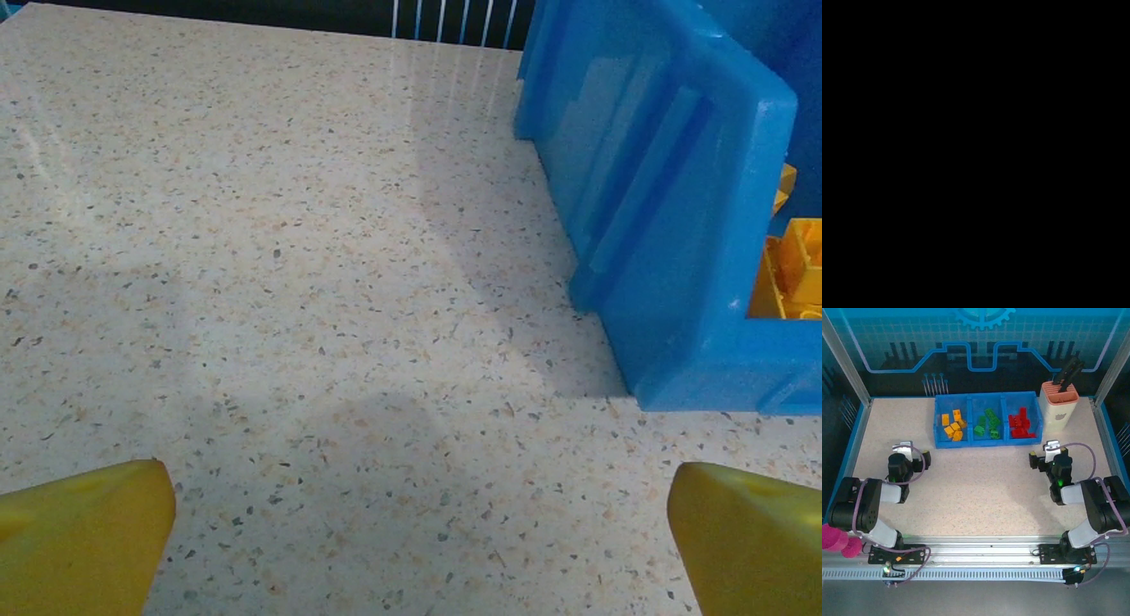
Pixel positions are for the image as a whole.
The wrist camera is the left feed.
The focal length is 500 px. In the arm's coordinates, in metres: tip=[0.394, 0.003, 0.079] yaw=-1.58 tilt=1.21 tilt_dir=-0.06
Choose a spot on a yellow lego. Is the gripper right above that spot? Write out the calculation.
Yellow lego: pixel (795, 263)
Where the gripper would land: (390, 582)
Gap right in the image ~ 0.154 m
Gap up in the image ~ 0.109 m
Image right, in the arm's axes = (cos(yaw), sin(yaw)) = (cos(-1.58), sin(-1.58)) = (-0.009, -1.000)
Image up, in the arm's axes = (-sin(yaw), cos(yaw)) = (1.000, -0.009)
Move = gap right * image right + gap up * image up = 0.154 * (-0.009, -1.000) + 0.109 * (1.000, -0.009) = (0.108, -0.155) m
New position = tip + move = (0.394, 0.003) + (0.108, -0.155) = (0.502, -0.152) m
Distance to move = sqrt(0.108**2 + (-0.155)**2) = 0.189 m
Lined up (within 0.02 m)? 0.189 >= 0.02, so no
